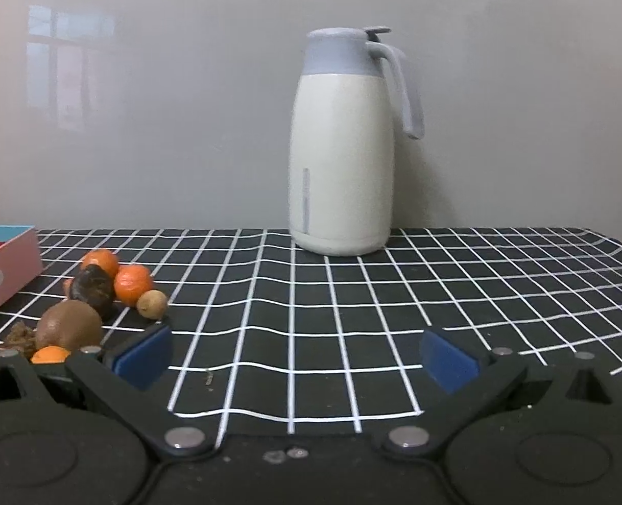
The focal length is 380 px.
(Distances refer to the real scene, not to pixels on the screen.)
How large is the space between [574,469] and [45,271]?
497 millimetres

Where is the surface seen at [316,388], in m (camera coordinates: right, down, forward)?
(0.004, 0.088, 0.236)

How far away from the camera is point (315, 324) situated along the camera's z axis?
1.017 feet

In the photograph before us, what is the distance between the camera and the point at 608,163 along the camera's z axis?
0.536m

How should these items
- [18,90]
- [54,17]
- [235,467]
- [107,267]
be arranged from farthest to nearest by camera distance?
[18,90]
[54,17]
[107,267]
[235,467]

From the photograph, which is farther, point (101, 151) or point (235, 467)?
point (101, 151)

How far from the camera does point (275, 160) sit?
537mm

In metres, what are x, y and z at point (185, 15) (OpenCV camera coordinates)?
(-0.182, -0.347, 0.459)

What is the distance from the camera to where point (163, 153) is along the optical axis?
0.530 metres

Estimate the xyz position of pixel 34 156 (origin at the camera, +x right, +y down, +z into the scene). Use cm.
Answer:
(-48.2, -16.3, 52.2)

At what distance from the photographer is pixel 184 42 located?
0.473m

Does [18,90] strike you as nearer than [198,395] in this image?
No

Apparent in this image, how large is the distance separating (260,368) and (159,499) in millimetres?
213

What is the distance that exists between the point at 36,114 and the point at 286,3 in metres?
0.455

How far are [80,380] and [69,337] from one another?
7.41 inches

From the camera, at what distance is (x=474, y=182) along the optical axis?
54.9 cm

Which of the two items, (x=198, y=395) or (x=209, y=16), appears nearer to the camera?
(x=198, y=395)

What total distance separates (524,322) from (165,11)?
23.83 inches

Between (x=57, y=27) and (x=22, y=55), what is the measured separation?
0.300ft

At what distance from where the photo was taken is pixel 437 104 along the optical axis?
1.678ft

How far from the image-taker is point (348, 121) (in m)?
0.391

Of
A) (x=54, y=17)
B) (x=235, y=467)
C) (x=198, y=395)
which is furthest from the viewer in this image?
(x=54, y=17)

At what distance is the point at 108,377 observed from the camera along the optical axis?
71 mm
